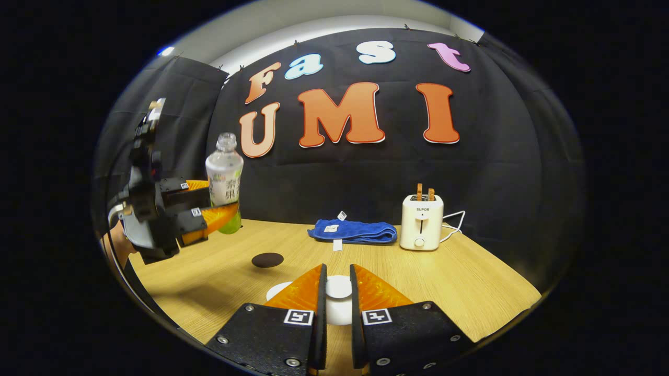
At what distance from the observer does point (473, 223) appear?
19.02 inches

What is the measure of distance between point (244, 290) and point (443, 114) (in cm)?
84.7

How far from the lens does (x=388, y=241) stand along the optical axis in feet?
1.566

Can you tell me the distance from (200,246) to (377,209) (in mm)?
733

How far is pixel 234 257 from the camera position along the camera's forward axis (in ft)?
1.344

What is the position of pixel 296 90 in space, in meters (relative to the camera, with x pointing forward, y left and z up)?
(0.676, 0.199, 0.579)

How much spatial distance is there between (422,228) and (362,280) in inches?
13.64

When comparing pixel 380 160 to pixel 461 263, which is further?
pixel 380 160

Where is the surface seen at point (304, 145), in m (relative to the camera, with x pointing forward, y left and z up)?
(0.693, 0.134, 0.231)

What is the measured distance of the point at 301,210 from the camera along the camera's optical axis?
0.753m

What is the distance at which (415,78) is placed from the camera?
470mm

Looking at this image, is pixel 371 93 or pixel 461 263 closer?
pixel 461 263

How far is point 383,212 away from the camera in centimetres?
64.3

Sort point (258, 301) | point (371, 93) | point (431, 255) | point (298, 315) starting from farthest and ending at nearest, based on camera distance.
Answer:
point (371, 93) > point (431, 255) > point (258, 301) > point (298, 315)

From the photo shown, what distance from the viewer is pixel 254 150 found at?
78.7 cm

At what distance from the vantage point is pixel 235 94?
0.825 m

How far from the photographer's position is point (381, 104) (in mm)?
552

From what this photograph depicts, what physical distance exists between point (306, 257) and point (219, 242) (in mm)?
383

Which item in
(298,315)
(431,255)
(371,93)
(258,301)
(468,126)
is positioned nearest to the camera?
(298,315)

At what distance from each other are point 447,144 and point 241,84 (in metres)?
1.316

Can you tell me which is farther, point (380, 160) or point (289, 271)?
point (380, 160)

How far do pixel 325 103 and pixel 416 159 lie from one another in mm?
461

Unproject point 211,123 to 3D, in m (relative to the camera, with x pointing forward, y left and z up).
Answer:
(0.895, 0.940, 0.590)
